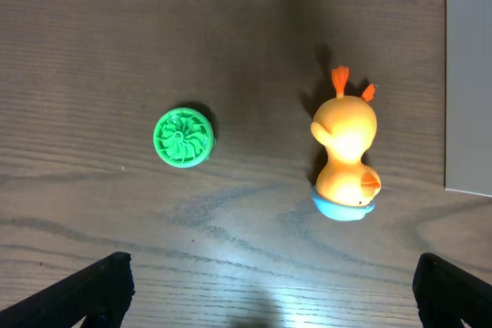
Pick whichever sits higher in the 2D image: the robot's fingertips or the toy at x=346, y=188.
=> The toy at x=346, y=188.
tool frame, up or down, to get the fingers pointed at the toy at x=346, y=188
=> Down.
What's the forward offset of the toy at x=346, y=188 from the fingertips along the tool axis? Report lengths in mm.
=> 130 millimetres forward.
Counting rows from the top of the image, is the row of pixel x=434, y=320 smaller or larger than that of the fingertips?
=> Larger.
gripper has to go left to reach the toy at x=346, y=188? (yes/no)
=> no
